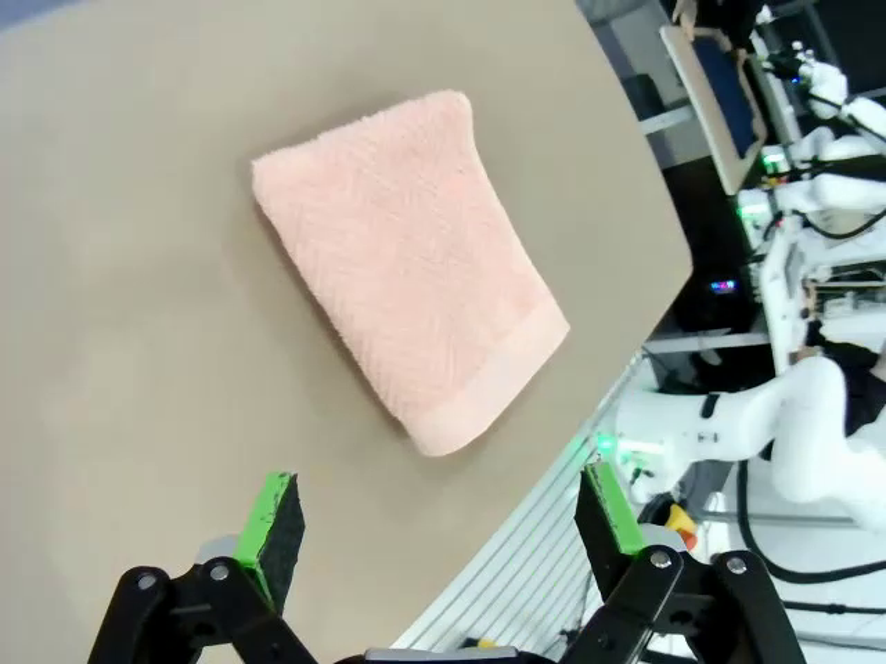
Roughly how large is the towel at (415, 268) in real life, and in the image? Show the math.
Physical size ≈ 24.9 cm
Edge pixels: (350, 123), (487, 429)
Size in the image = √((487 − 350)² + (429 − 123)²) = 335 px
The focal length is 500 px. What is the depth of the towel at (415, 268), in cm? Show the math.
Depth = focal length × physical size ÷ size in the image = 500 × 24.9 ÷ 335 = 37.2 cm
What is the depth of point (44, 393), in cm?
24.0
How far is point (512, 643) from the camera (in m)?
0.669
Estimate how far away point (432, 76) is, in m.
0.473
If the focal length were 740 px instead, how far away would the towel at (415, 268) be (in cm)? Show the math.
Depth = focal length × physical size ÷ size in the image = 740 × 24.9 ÷ 335 = 55.0 cm
